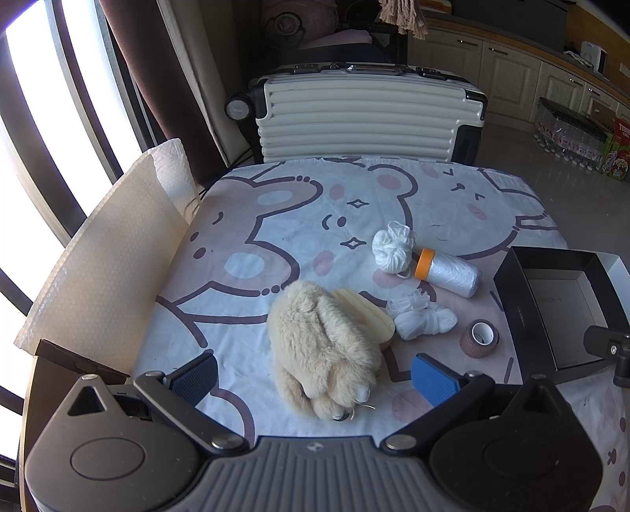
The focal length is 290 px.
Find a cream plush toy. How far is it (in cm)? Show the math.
Location: (322, 351)
Endpoints: (280, 395), (354, 314)
Apparent size = sqrt((354 - 280)**2 + (395 - 314)**2) = 110 px
Physical size ~ 11.0 cm
Depth = focal length * physical size / apparent size = 290 * 11.0 / 110 = 29.0 cm
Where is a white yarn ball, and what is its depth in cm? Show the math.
Location: (393, 246)
Endpoints: (372, 243), (412, 251)
Apparent size = sqrt((412 - 372)**2 + (251 - 243)**2) = 41 px
Physical size ~ 5.5 cm
Depth = focal length * physical size / apparent size = 290 * 5.5 / 41 = 38.9 cm
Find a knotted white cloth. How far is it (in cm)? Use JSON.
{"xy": [421, 319], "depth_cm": 31.2}
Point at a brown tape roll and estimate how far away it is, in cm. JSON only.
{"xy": [479, 338], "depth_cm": 31.1}
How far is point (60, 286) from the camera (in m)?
0.282
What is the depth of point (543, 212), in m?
0.462
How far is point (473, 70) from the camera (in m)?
0.934
